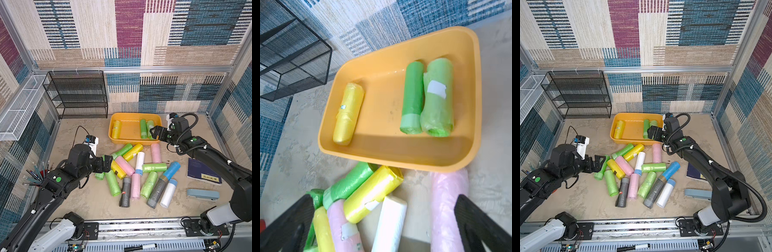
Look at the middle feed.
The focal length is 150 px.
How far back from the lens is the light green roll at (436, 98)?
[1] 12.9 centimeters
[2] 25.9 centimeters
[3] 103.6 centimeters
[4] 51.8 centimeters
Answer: [2] 25.9 centimeters
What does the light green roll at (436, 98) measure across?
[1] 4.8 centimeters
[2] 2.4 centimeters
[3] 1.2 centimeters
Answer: [1] 4.8 centimeters
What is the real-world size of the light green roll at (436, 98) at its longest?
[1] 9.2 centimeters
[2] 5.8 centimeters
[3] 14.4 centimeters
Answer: [3] 14.4 centimeters
